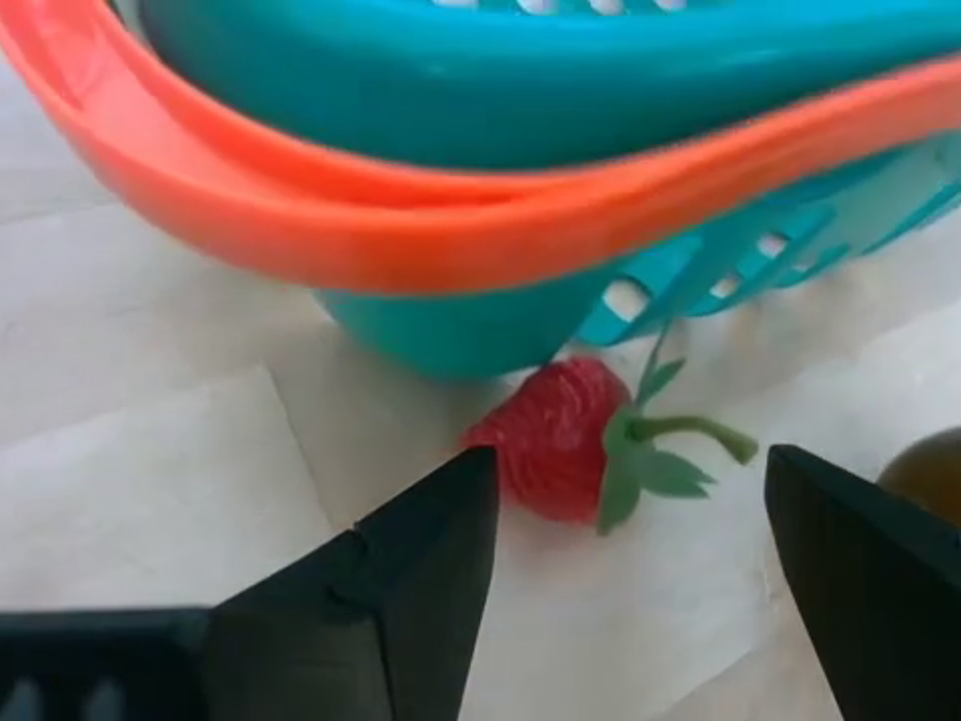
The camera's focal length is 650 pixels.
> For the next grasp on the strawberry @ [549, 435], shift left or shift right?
To center on the strawberry @ [549, 435], the arm must translate left.
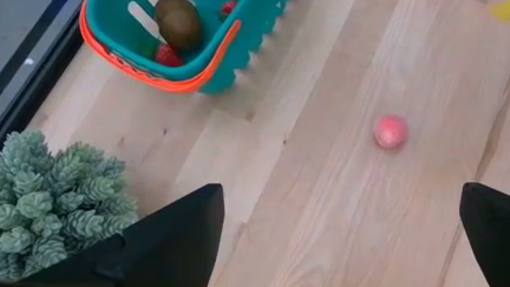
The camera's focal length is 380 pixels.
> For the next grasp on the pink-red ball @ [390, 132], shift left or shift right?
To center on the pink-red ball @ [390, 132], the arm must translate right.
